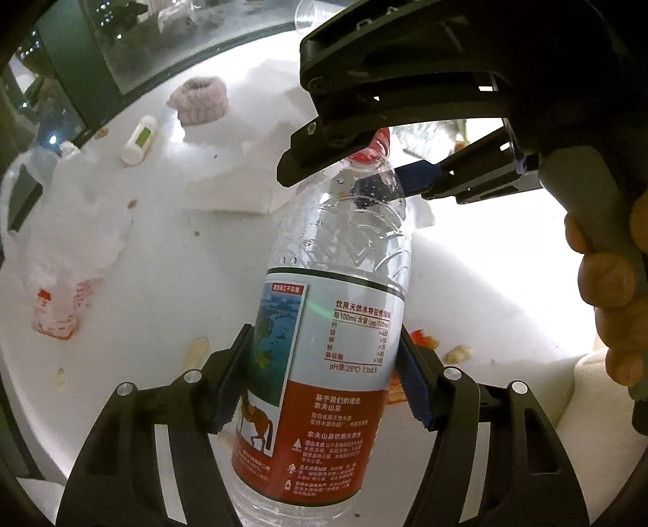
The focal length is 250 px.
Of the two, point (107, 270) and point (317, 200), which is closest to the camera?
point (317, 200)

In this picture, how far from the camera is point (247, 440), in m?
around 0.076 meters

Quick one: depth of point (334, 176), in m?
around 0.101 meters

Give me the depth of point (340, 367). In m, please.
around 0.075 meters

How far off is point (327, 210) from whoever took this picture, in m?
around 0.093 meters

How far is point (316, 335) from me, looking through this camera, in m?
around 0.077 meters

